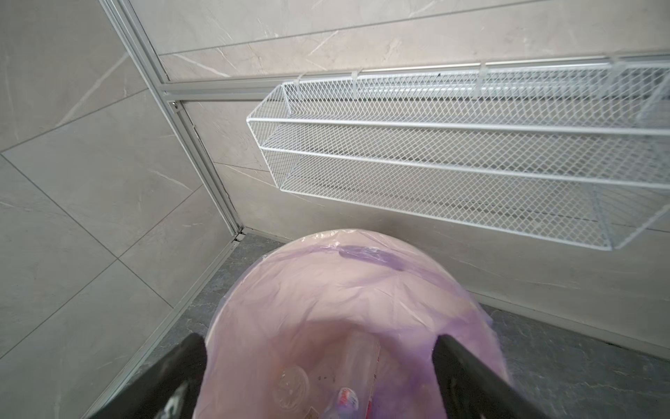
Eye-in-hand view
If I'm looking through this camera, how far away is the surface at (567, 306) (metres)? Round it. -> Its depth is about 0.44m.
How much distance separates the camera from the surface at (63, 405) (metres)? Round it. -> It's about 0.49m away.
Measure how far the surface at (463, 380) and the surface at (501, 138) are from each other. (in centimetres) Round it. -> Looks like 35cm.
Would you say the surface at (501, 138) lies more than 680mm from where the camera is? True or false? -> False.
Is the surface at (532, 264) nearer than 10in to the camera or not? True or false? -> False.
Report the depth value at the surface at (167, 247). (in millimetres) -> I'd estimate 626mm.
